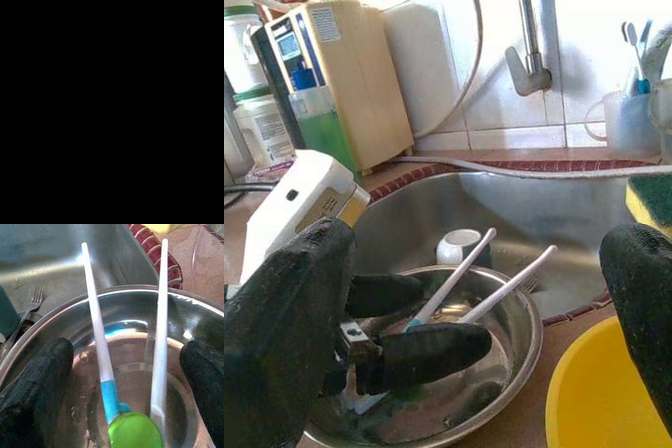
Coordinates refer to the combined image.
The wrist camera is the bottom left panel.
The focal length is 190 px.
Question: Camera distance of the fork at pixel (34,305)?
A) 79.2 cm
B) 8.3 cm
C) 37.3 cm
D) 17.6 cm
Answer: C

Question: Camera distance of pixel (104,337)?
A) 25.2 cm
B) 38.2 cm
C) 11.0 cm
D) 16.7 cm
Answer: C

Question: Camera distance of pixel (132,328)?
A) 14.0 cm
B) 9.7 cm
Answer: A

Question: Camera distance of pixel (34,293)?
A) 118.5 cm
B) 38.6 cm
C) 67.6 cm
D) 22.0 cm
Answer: B

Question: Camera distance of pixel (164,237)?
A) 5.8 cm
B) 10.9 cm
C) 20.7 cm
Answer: C

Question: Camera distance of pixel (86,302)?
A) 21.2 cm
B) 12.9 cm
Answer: B

